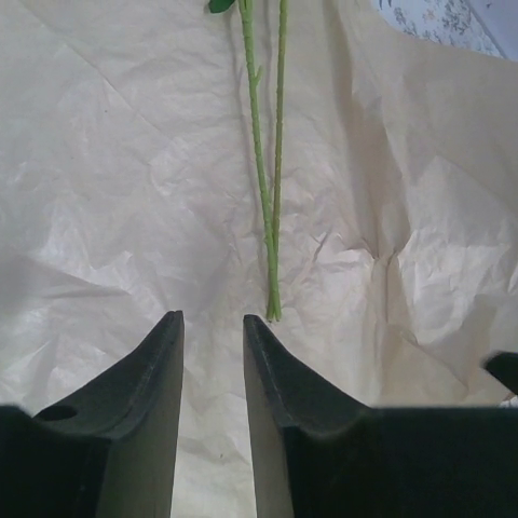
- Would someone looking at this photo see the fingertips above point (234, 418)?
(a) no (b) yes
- b
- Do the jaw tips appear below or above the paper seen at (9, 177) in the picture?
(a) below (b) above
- a
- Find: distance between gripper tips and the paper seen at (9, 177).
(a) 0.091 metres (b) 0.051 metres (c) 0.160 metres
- c
